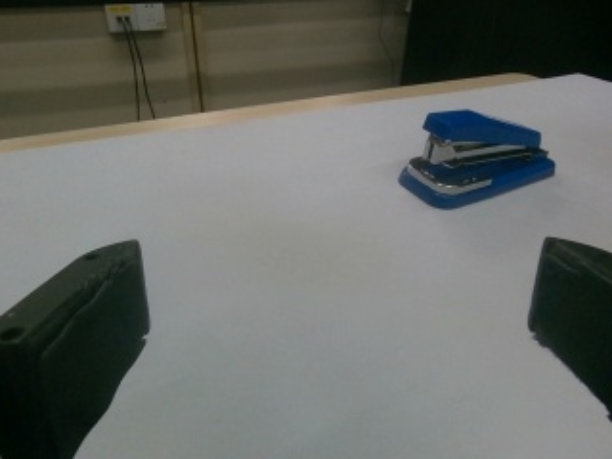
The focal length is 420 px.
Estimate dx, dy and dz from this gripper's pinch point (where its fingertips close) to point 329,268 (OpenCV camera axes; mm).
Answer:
(6, 17, 132)

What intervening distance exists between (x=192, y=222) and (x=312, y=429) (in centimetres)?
16.3

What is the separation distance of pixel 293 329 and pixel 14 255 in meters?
0.177

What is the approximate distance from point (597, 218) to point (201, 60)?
4.509ft

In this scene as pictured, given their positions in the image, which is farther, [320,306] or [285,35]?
[285,35]

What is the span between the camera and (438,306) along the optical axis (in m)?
0.223

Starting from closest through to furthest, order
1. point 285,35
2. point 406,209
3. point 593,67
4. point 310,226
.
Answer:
point 310,226 → point 406,209 → point 593,67 → point 285,35

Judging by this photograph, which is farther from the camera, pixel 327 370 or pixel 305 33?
pixel 305 33

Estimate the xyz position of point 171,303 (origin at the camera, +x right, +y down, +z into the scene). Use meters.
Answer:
(-0.071, 0.039, 0.217)

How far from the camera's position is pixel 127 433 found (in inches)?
6.27

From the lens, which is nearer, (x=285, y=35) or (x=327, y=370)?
(x=327, y=370)

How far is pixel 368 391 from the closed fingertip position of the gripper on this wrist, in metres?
0.094

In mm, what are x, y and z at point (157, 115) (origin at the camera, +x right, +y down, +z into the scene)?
(-517, -397, 1425)

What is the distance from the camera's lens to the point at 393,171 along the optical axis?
1.152 feet

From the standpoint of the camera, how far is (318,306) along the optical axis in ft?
0.719

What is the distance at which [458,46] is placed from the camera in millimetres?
1325

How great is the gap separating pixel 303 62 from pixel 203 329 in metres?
1.554

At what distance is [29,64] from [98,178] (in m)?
1.123

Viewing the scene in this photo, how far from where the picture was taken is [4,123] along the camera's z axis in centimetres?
118.9

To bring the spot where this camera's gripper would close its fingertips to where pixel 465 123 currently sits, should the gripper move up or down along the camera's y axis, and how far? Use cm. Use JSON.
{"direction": "up", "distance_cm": 8.2}

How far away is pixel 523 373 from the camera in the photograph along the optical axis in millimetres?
190

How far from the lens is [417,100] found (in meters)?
0.507

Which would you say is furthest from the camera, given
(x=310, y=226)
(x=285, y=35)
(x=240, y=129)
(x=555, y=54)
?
(x=285, y=35)

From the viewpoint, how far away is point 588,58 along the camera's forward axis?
0.993 meters

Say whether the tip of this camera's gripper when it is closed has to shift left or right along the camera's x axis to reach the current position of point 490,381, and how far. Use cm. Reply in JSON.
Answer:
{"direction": "right", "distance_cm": 7.4}

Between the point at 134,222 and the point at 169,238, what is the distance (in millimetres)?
32

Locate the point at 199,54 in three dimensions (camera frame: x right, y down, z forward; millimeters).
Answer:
(-362, -597, 1396)
